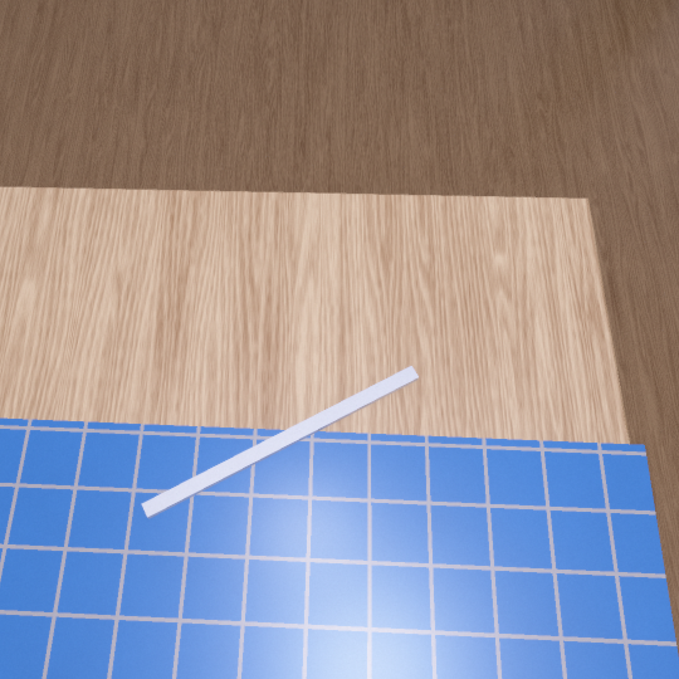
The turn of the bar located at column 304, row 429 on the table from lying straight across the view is 29 degrees.
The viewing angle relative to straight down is 23 degrees.
